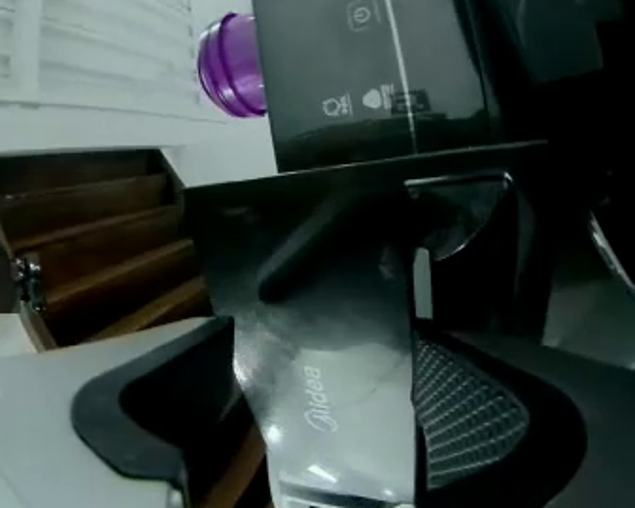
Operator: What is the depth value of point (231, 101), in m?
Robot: Somewhere near 0.371 metres.
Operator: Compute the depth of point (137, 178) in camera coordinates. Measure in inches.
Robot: Roughly 62.8 inches.
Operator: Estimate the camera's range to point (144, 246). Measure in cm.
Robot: Maybe 153.2 centimetres.
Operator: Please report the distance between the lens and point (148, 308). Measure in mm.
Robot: Depth: 1353 millimetres.
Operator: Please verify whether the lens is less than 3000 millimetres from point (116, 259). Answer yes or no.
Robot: yes
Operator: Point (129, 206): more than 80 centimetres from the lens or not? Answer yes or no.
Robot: yes
